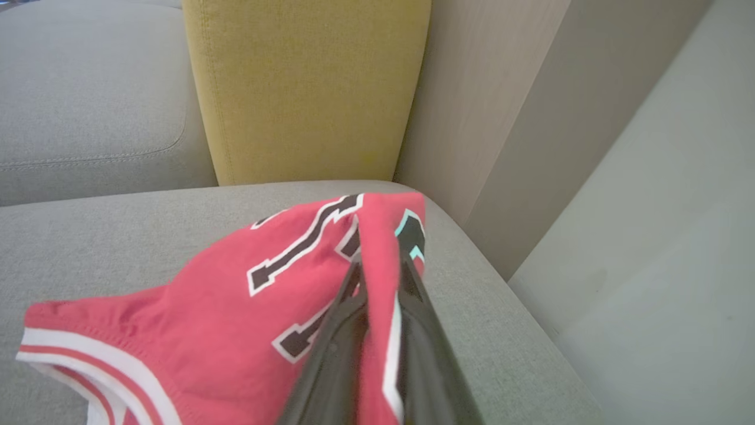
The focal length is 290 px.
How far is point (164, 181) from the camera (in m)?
0.44
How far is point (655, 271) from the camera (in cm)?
37.5
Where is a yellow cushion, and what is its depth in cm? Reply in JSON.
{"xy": [306, 89], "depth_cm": 36.7}
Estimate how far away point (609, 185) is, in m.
0.42
